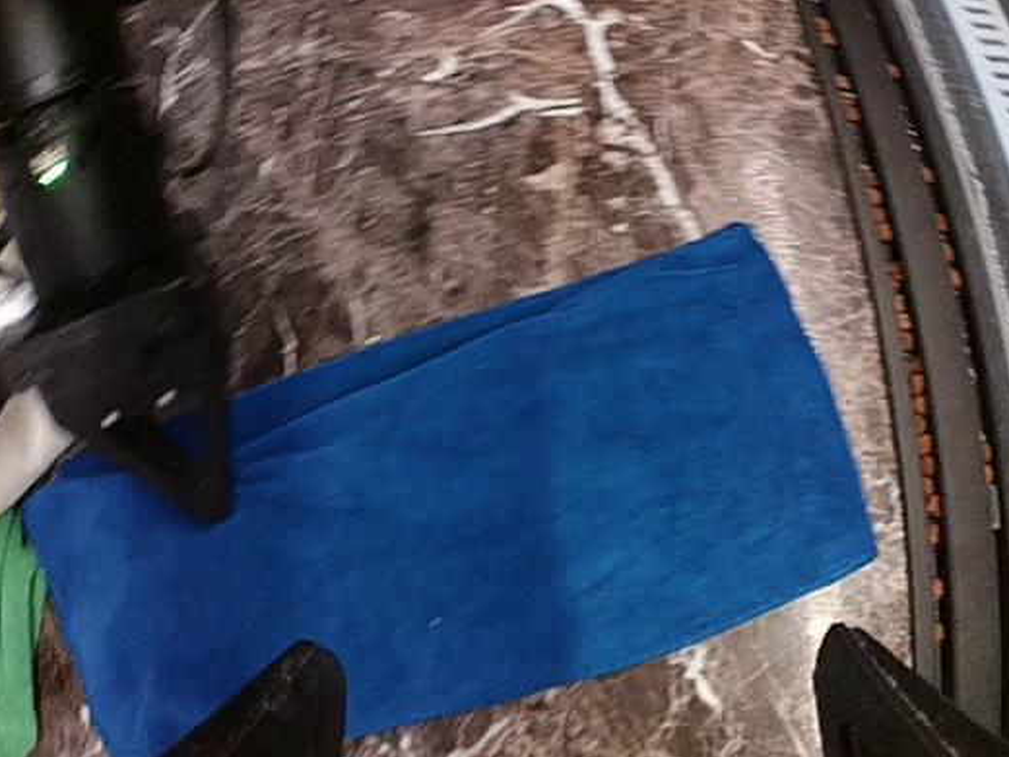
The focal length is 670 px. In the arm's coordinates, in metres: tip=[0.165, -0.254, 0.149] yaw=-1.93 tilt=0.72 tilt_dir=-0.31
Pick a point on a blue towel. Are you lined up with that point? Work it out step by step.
Blue towel: at (532, 495)
Where the gripper would land, going straight down: (595, 598)
Gap right in the picture ≈ -0.021 m
Gap up in the picture ≈ 0.035 m
Picture right, in the arm's axes = (cos(yaw), sin(yaw)) = (cos(-1.93), sin(-1.93)) = (-0.352, -0.936)
Picture up, in the arm's axes = (-sin(yaw), cos(yaw)) = (0.936, -0.352)
Move = gap right * picture right + gap up * picture up = -0.021 * (-0.352, -0.936) + 0.035 * (0.936, -0.352) = (0.040, 0.007) m
Goal = tip + move = (0.165, -0.254) + (0.040, 0.007) = (0.205, -0.247) m
Length of the move = sqrt(0.040^2 + 0.007^2) = 0.041 m
Lined up (within 0.02 m)? 0.041 >= 0.02, so no
